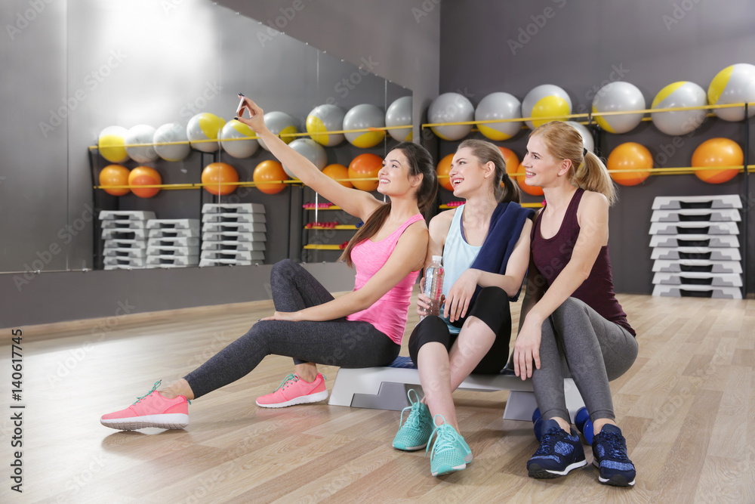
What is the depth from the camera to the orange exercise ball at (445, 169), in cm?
646.9
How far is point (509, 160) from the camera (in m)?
6.234
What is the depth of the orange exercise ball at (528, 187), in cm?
609.2
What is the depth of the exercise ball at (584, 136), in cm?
580.9
